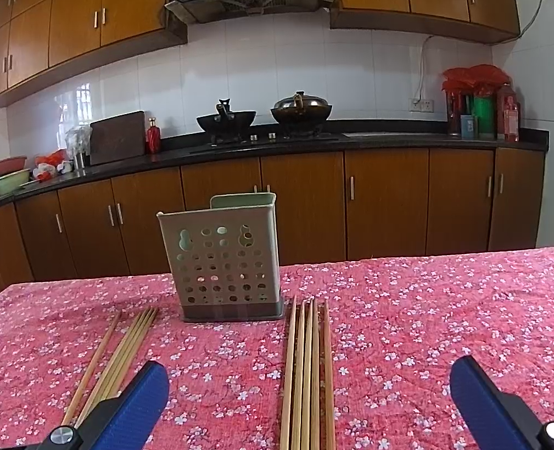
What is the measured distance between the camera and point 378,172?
1534 mm

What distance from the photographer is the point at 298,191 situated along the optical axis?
1.574 metres

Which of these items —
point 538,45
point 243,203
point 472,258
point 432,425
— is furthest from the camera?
point 538,45

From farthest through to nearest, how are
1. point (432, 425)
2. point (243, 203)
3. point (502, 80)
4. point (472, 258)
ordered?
point (502, 80) → point (472, 258) → point (243, 203) → point (432, 425)

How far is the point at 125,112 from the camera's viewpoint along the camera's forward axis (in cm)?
204.1

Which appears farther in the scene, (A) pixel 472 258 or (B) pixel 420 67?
(B) pixel 420 67

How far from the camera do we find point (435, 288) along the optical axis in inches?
17.31

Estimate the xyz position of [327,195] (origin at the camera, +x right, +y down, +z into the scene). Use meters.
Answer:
(0.234, -0.142, 1.573)

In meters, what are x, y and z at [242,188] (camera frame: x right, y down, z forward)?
(-0.162, -0.171, 1.576)

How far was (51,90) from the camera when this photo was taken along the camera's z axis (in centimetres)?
200.2

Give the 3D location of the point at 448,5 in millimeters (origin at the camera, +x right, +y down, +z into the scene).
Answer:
(904, -1277, 1437)

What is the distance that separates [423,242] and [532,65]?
1308 mm

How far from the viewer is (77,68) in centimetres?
181.5

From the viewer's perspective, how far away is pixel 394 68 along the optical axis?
1905 mm

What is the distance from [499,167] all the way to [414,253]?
66.3cm

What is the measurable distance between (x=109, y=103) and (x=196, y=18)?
0.814 m

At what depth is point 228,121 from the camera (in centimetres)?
164.4

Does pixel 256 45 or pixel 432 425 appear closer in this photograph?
pixel 432 425

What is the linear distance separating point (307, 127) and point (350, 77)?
0.541 m

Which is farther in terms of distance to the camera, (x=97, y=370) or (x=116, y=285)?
(x=116, y=285)

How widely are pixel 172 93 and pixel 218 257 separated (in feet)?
6.375

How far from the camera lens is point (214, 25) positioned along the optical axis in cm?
187.5

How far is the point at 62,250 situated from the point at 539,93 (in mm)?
2889
